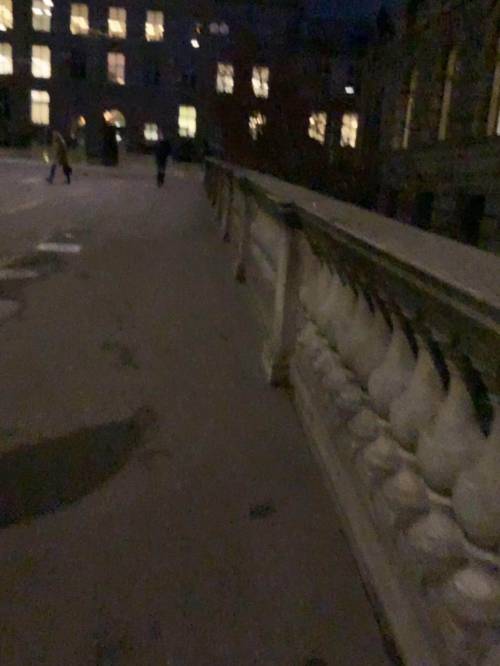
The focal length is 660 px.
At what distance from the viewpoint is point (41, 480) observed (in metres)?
2.62

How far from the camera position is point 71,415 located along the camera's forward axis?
3.26m

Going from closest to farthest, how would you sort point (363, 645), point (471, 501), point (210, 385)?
point (471, 501) → point (363, 645) → point (210, 385)

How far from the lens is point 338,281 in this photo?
9.75 ft

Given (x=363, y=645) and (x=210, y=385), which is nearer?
(x=363, y=645)

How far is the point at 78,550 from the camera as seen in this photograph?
217 cm

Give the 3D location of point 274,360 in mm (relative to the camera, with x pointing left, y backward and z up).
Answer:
(-143, -3840, -162)

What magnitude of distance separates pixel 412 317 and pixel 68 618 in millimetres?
1289

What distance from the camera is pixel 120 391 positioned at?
3604mm

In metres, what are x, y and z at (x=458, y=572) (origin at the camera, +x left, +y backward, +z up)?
(-0.51, -1.61, -0.59)

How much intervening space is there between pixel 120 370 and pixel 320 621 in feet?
7.70

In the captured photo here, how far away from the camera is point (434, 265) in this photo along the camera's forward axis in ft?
4.83

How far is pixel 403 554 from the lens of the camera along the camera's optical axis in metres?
1.84

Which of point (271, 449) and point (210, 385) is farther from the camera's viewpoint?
point (210, 385)

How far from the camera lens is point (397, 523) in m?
1.93

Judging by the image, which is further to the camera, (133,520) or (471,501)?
(133,520)

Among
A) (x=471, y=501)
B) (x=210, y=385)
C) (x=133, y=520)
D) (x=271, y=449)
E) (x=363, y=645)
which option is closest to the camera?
(x=471, y=501)

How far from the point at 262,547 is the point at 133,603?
0.50 m

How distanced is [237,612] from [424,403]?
82 cm

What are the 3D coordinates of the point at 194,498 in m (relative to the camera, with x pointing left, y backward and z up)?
(0.21, -2.54, -0.64)

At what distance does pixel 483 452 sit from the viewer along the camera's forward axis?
4.97 ft

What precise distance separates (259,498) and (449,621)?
3.60ft

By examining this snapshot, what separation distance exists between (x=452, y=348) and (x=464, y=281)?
0.32m
